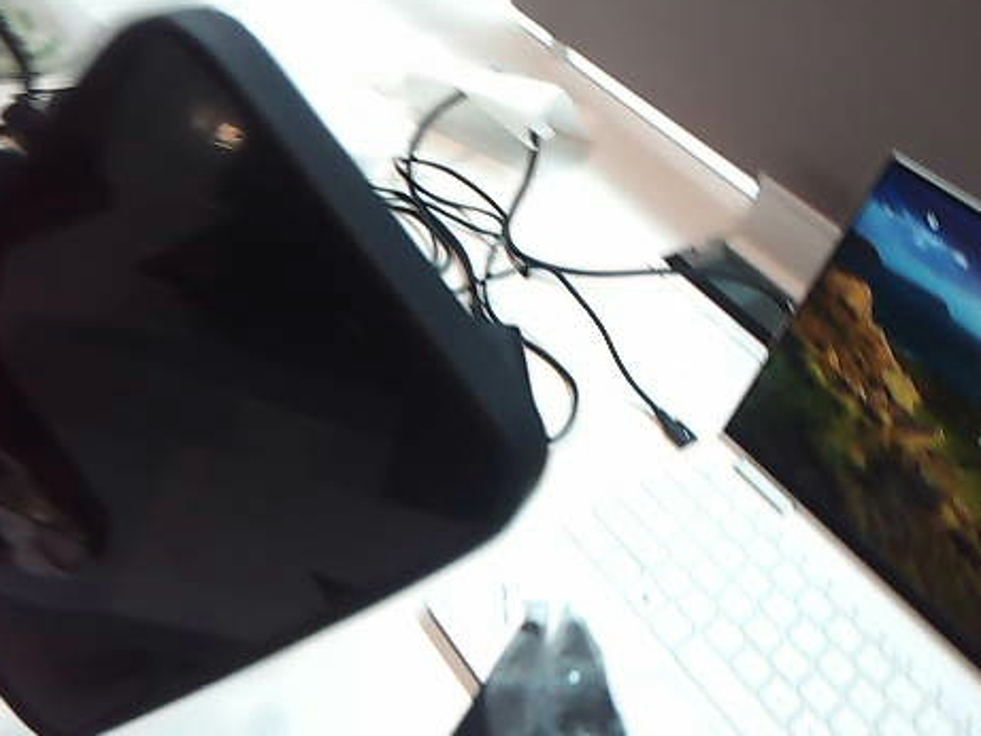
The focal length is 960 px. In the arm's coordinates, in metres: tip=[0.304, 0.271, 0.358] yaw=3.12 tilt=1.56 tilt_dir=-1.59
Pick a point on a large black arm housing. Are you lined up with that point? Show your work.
Large black arm housing: pixel (222, 390)
Where the gripper would land if it went straight down: below the image
Error right in the image ≈ -0.049 m
Error up in the image ≈ 0.044 m
Image right, in the arm's axes = (cos(yaw), sin(yaw)) = (cos(3.12), sin(3.12)) = (-1.000, 0.022)
Image up, in the arm's axes = (-sin(yaw), cos(yaw)) = (-0.022, -1.000)
Move = error right · image right + error up · image up = -0.049 · (-1.000, 0.022) + 0.044 · (-0.022, -1.000) = (0.048, -0.045) m
Target = tip + move = (0.304, 0.271) + (0.048, -0.045) = (0.352, 0.226) m
Distance to move = √(0.048² + (-0.045)²) = 0.066 m
Lined up (within 0.02 m)? 0.066 ≥ 0.02, so no
